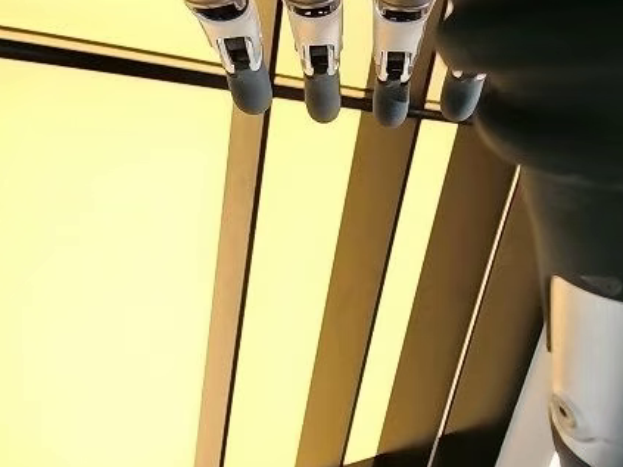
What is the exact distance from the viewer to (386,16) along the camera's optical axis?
14.0 cm

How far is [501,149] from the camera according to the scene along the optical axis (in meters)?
0.06

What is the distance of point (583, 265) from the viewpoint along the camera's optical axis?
0.201ft

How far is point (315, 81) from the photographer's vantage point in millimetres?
175

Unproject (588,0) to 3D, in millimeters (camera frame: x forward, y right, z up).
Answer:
(43, 28, 23)

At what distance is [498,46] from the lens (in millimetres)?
53

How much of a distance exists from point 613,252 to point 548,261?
0.060 feet

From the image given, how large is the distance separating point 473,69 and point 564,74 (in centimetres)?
1.3

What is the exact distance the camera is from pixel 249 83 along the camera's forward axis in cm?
15.9

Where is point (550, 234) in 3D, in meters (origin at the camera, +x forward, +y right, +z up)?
(0.065, 0.035, 0.000)

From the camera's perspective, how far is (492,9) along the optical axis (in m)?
0.05

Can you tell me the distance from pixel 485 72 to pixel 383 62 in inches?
4.58

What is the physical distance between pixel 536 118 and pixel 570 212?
1.3 centimetres

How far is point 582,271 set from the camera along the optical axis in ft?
0.20

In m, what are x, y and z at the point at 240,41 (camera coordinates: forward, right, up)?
(0.140, -0.021, 0.058)

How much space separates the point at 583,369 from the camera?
0.230ft
